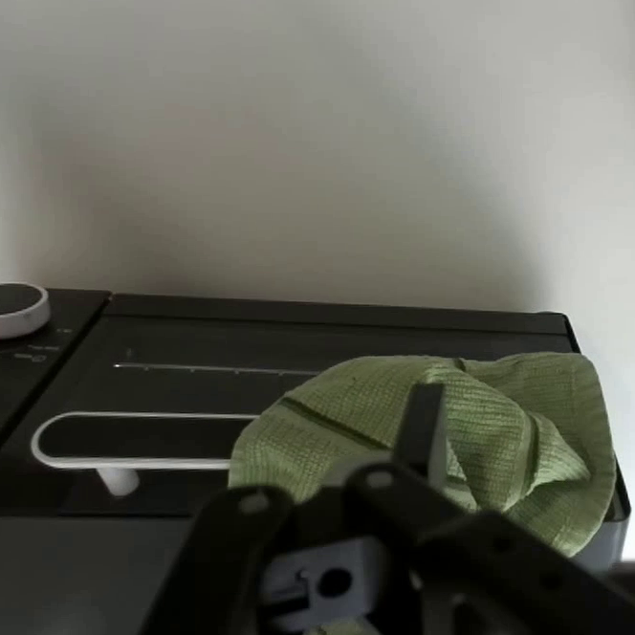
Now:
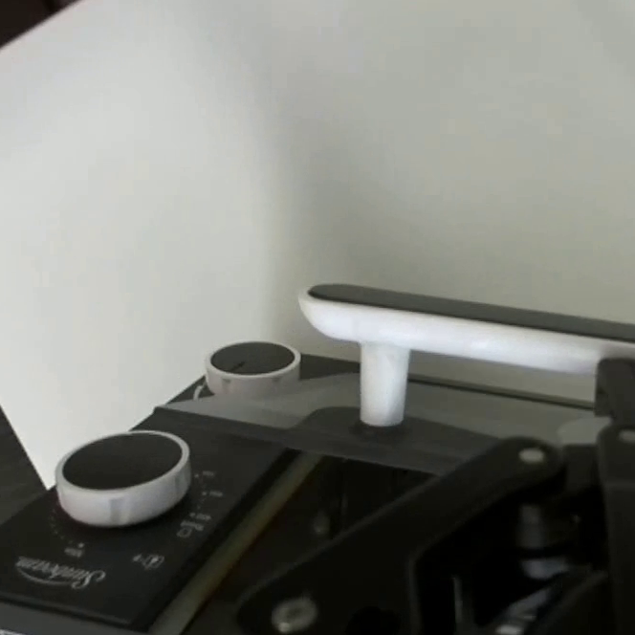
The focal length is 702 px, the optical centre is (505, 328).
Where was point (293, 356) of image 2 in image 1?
[40, 294]
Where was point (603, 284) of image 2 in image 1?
[312, 207]
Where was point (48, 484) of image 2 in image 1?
out of view
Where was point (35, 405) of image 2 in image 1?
out of view
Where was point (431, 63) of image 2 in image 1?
[127, 24]
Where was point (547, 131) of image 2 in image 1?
[243, 83]
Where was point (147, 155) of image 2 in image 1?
out of view
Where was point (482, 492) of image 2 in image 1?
on the gripper
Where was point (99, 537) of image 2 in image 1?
out of view
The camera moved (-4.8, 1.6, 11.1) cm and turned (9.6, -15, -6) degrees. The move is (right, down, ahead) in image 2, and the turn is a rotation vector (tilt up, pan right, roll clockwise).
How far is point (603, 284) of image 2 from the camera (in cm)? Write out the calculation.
In image 1: (312, 207)
Lens distortion: small
With the camera's turn undone = (312, 207) rotated by (-9.6, 15, 6) degrees = (509, 319)
Disparity in x = 509 - 603 = -94 px
Pixels from centre = 509 - 505 = 4 px
Depth = (focal length * move right - pixels from centre * move ahead) / disparity = (702 * (-4.8) - 4 * 11.1) / (-94) = (-3369.6 - 44.4) / (-94) = -3414 / (-94) = 36.3 cm
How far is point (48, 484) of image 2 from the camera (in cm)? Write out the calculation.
In image 1: out of view, so can't triangulate
Depth by eye ≈ 45.9 cm
